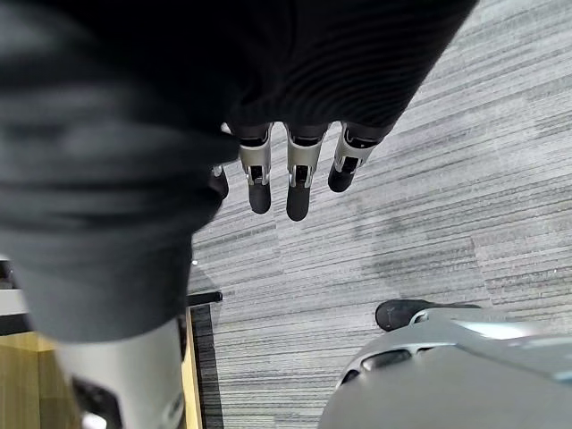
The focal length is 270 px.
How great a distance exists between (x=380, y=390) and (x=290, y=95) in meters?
0.125

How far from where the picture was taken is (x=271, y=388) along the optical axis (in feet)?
1.997

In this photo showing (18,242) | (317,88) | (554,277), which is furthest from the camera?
(554,277)

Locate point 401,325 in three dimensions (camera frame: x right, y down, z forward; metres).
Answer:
(0.227, 0.182, 0.494)

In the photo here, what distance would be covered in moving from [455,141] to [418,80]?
1.753ft

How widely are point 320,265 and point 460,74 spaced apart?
462 millimetres

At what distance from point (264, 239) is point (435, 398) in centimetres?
55.9

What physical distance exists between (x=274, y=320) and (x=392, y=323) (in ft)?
0.835

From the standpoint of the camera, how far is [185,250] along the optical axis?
0.199 ft

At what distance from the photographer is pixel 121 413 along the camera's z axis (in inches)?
2.39

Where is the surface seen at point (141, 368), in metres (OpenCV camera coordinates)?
(-0.031, 0.032, 0.060)

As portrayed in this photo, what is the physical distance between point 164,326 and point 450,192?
0.560 meters

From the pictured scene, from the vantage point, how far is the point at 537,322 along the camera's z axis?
424mm

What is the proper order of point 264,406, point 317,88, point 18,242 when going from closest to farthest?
point 18,242 → point 317,88 → point 264,406

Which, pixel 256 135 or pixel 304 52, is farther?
pixel 256 135

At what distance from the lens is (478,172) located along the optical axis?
48.0 centimetres

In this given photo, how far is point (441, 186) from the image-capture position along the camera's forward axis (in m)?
0.503

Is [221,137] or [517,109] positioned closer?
[221,137]

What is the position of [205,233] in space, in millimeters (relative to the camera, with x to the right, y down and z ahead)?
(-200, 20, 737)

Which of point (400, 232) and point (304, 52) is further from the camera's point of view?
point (400, 232)

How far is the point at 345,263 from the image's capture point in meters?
0.564

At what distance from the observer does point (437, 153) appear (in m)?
0.512

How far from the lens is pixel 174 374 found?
6.8 centimetres
